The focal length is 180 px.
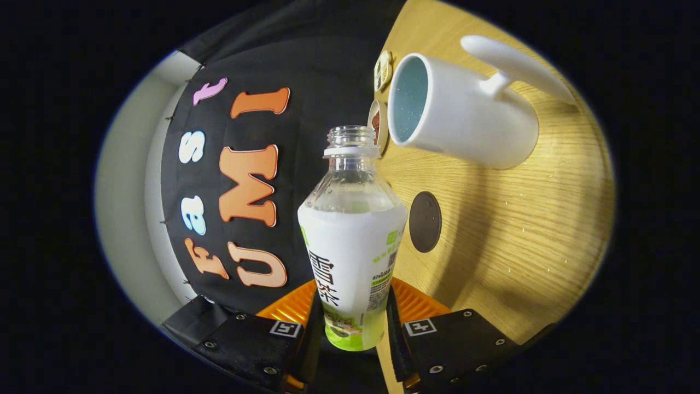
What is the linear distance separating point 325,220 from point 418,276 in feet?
0.896

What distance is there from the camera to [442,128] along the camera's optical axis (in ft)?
0.256

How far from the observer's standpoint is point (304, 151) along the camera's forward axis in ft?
2.085

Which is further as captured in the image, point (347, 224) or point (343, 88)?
point (343, 88)

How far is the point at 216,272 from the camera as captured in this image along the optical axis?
732mm

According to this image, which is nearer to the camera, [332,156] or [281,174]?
[332,156]

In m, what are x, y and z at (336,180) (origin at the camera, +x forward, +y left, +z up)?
(0.089, 0.009, 0.013)

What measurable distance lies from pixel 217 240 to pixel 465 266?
97.8 centimetres

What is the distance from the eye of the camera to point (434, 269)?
0.233 m

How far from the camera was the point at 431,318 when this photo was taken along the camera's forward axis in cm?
6.7

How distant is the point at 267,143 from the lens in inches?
24.36

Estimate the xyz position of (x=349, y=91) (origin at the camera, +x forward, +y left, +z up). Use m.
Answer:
(0.600, 0.018, 0.533)

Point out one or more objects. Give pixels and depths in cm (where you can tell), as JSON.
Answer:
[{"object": "cup", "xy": [465, 117], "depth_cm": 6.8}, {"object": "counter", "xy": [520, 230]}, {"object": "uncapped bottle", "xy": [353, 240], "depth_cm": 7.6}]

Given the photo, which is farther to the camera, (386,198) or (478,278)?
(478,278)

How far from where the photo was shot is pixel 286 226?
2.254ft

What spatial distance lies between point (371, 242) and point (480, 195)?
0.151 meters

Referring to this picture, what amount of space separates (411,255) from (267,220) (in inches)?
23.14

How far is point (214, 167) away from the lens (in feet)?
2.038
